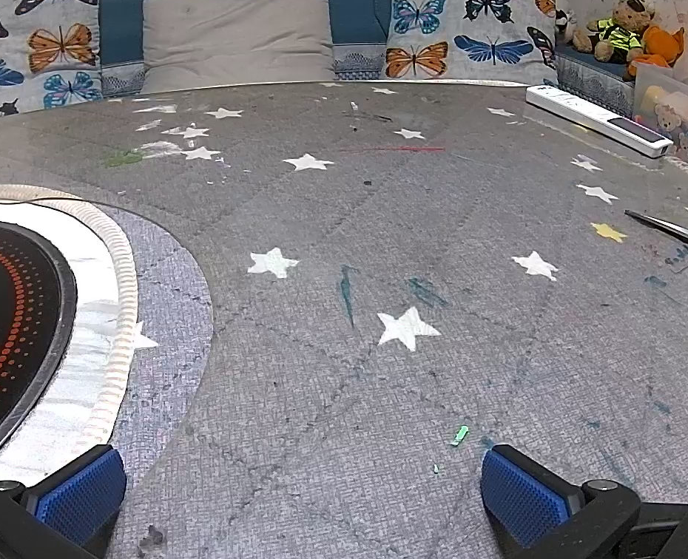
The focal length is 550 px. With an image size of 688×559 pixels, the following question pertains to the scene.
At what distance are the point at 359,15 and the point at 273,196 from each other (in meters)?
1.69

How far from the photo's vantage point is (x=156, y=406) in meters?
0.17

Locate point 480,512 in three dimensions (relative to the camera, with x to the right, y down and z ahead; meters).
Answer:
(0.039, 0.065, 0.143)

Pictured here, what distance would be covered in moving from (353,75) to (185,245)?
1.71 metres

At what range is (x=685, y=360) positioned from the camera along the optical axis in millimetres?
204

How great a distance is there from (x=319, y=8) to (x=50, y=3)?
0.86 metres

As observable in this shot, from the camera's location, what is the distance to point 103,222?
26.9 centimetres

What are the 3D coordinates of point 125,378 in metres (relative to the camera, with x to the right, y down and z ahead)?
(-0.076, 0.034, 0.180)

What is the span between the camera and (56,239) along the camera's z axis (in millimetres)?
258

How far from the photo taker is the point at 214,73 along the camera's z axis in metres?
1.53

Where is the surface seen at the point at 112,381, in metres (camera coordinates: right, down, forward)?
(-0.080, 0.035, 0.178)

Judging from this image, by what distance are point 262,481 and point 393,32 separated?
1.85 m

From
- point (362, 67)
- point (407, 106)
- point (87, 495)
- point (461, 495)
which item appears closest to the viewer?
point (87, 495)

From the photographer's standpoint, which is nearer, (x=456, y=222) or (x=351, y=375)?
(x=351, y=375)

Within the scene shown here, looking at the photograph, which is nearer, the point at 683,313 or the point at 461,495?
the point at 461,495

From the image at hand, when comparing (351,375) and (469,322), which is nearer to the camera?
(351,375)

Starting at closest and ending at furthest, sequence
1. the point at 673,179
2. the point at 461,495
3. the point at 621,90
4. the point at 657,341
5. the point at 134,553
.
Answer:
the point at 134,553
the point at 461,495
the point at 657,341
the point at 673,179
the point at 621,90

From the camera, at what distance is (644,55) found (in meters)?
1.52

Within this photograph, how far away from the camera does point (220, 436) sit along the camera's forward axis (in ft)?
0.53

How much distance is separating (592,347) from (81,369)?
0.20m

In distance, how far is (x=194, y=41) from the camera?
1542 millimetres

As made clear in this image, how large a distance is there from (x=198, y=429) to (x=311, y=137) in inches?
10.43

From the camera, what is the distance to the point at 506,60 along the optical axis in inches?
67.15
